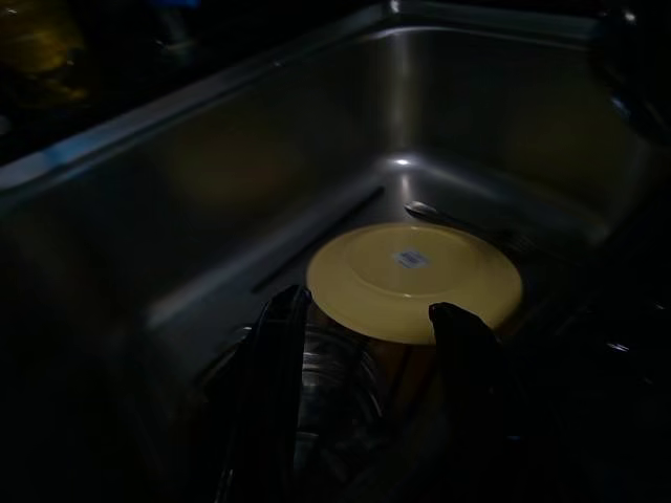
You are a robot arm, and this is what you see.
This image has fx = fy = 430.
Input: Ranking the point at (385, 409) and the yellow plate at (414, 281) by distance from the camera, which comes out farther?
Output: The yellow plate at (414, 281).
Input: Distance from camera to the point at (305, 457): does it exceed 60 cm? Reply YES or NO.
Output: NO.
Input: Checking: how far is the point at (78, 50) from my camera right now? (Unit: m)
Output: 0.370 m.
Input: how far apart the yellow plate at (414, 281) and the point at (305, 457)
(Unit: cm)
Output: 17.9 cm.
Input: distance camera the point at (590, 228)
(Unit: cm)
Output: 43.7 cm.
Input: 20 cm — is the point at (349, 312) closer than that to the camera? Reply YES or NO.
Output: NO.
